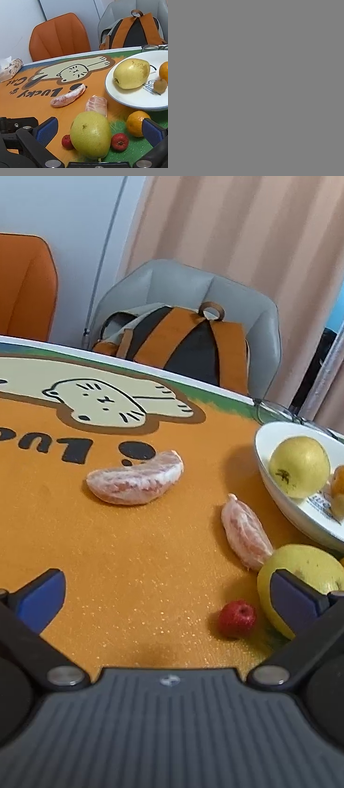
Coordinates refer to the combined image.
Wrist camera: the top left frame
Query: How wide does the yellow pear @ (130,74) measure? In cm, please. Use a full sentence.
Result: The physical width of the yellow pear @ (130,74) comes out to 7.5 centimetres.
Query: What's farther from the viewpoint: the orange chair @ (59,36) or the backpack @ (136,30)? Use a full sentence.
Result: As for the orange chair @ (59,36) and the backpack @ (136,30), the farther away is the orange chair.
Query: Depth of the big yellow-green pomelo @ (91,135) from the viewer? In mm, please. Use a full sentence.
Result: Along the camera's viewing axis, the big yellow-green pomelo @ (91,135) is 194 millimetres out.
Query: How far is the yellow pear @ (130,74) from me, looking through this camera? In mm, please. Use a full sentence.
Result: The depth of the yellow pear @ (130,74) is 291 millimetres.
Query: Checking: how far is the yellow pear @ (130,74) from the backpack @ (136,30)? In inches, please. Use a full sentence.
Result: distance from the yellow pear @ (130,74) to the backpack @ (136,30) is roughly 20.7 inches
